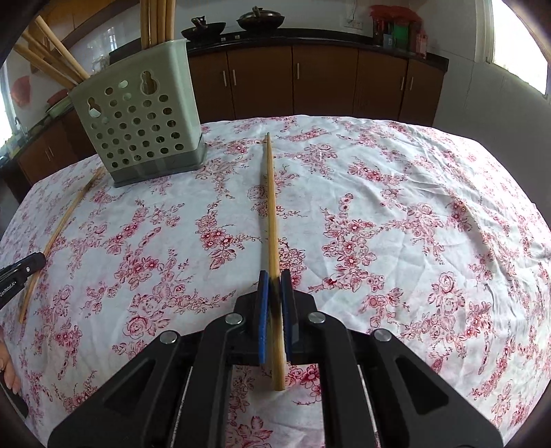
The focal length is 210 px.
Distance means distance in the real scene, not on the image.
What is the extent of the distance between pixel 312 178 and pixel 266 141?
91 mm

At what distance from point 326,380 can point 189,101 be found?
9.47 inches

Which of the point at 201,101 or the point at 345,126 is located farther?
the point at 201,101

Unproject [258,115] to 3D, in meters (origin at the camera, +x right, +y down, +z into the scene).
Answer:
(-0.107, -0.708, 1.270)

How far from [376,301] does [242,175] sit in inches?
6.50

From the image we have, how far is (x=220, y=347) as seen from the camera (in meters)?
0.062

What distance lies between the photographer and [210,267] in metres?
0.141

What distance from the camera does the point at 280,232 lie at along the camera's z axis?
0.523 ft

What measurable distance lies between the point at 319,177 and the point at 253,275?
0.389 feet

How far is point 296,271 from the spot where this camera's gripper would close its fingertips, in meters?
0.016

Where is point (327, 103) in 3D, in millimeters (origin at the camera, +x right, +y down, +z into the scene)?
(347, -795, 1211)

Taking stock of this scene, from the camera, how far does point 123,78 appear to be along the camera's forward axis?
122 mm

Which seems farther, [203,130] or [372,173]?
[203,130]

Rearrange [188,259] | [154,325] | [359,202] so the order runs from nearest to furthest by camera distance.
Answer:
[154,325] → [188,259] → [359,202]

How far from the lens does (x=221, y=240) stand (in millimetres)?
156

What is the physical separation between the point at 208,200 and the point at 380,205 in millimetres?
156

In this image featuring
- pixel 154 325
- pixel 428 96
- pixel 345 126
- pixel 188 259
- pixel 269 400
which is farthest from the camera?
pixel 428 96

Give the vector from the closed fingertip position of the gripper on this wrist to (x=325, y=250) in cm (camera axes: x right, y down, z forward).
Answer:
(3.5, -1.8, 1.7)

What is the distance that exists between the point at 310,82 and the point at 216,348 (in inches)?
55.50

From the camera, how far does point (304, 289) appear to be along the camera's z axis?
12.8 centimetres

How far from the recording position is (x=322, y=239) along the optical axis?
0.153m

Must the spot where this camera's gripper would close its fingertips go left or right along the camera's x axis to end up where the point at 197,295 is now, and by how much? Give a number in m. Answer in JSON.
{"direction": "left", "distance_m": 0.052}

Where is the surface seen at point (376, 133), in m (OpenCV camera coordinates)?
(0.154, -0.136, 0.274)

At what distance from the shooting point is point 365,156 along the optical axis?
230 millimetres

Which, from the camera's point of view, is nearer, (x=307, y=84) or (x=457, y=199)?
(x=457, y=199)

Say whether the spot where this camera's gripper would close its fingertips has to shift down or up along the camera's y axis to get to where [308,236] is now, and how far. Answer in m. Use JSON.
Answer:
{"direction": "up", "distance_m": 0.027}

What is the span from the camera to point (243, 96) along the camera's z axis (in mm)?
1156
